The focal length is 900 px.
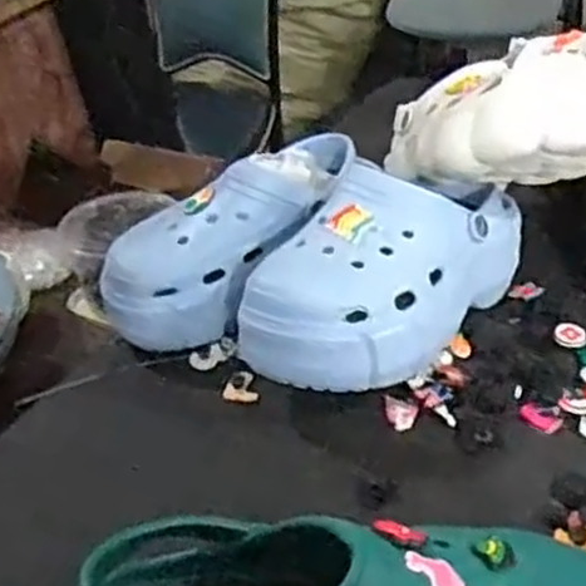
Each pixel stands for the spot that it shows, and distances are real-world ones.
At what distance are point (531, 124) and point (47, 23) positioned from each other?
0.71m

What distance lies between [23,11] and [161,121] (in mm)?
446

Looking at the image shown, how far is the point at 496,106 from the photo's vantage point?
0.61 m

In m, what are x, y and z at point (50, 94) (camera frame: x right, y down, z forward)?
(-0.304, -0.249, 1.116)

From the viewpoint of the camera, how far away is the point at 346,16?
7.889 ft

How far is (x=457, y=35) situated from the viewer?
245.5cm

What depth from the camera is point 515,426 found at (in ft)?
1.94

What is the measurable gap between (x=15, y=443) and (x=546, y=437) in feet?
1.15

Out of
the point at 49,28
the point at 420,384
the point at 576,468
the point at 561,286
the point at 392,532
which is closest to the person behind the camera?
the point at 392,532

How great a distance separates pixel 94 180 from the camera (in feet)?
4.04

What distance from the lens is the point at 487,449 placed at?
58.0 cm

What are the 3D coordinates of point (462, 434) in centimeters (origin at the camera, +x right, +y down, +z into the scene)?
(11.0, 9.1, 58.8)

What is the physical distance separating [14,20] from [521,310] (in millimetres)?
693

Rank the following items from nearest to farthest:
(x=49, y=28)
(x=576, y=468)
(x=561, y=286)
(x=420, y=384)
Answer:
(x=576, y=468) → (x=420, y=384) → (x=561, y=286) → (x=49, y=28)

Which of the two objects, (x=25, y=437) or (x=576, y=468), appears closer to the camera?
(x=576, y=468)

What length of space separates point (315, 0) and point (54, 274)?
6.225ft

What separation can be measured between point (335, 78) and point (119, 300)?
6.361 feet

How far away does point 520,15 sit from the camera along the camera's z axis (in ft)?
8.01

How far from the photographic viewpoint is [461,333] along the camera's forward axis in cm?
65.9

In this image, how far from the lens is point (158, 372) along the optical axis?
25.99 inches

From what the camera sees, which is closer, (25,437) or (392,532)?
(392,532)

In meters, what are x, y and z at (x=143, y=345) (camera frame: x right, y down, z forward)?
(-0.110, 0.038, 0.671)

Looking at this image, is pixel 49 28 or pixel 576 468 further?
pixel 49 28
